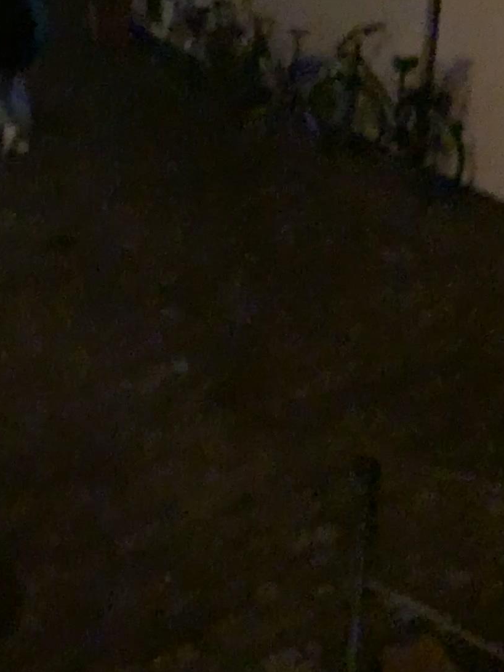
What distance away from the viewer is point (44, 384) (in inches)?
191

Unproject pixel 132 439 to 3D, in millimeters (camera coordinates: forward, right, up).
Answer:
(4444, -532, -460)

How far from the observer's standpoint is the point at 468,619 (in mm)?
3415

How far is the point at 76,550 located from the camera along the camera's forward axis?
12.5 ft

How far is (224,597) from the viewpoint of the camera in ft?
11.7

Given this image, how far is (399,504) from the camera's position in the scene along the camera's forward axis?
3960 mm

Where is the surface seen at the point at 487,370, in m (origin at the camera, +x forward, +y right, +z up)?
(4.82, 1.15, -0.17)

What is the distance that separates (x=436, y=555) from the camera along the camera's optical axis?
3690 millimetres

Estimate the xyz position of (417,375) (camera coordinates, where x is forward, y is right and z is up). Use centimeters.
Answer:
(481, 81, -19)

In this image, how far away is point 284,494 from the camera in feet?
13.3

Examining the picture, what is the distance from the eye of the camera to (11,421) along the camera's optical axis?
4.57 metres

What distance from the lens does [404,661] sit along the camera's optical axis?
2.94m
